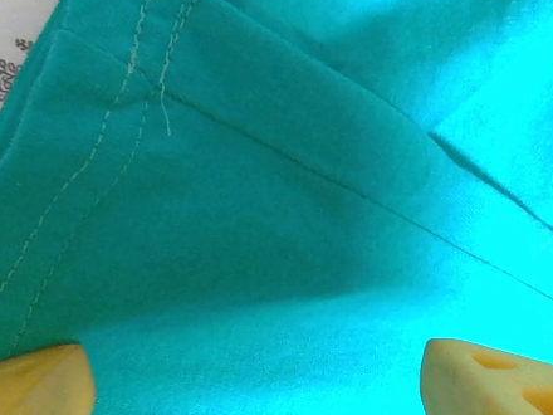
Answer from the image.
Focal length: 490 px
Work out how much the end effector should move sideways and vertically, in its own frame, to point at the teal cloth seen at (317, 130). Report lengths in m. Move 0.014 m to the right and 0.035 m up.
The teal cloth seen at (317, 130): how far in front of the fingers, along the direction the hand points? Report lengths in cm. I'd say 3.4 cm.
